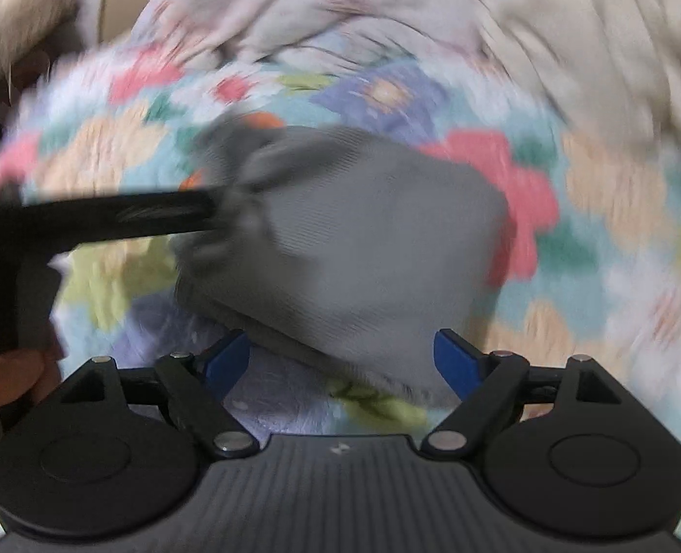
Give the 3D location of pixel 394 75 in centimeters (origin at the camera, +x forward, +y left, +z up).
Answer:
(35.6, -6.0, 22.3)

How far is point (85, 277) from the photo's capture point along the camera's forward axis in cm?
26.7

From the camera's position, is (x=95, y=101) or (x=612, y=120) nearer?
(x=612, y=120)

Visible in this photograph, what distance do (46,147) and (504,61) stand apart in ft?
2.067

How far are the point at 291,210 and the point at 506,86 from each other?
0.298 metres

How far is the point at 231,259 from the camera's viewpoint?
0.220 m

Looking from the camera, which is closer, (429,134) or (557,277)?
(557,277)

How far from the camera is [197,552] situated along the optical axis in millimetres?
35

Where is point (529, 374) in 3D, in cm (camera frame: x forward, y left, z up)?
(8.6, -5.0, -2.6)

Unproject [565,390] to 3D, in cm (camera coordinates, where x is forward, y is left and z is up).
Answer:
(7.1, -5.3, -2.7)

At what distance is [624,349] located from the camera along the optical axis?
18.0 cm

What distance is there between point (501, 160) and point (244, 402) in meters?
0.277

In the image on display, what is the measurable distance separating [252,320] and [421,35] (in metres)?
0.395

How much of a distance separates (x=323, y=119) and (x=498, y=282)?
8.78 inches

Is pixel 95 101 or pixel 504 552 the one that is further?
pixel 95 101

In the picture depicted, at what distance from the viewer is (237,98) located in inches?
15.13

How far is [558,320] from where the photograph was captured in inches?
7.86

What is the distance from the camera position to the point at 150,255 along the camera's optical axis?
10.61 inches

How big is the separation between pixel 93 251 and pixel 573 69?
1.606ft

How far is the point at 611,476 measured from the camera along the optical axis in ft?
0.137

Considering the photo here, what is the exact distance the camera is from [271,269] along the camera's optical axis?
218 millimetres

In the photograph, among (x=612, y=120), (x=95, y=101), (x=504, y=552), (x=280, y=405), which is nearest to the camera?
(x=504, y=552)

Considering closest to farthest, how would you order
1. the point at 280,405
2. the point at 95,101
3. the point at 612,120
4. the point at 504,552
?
the point at 504,552 → the point at 280,405 → the point at 612,120 → the point at 95,101
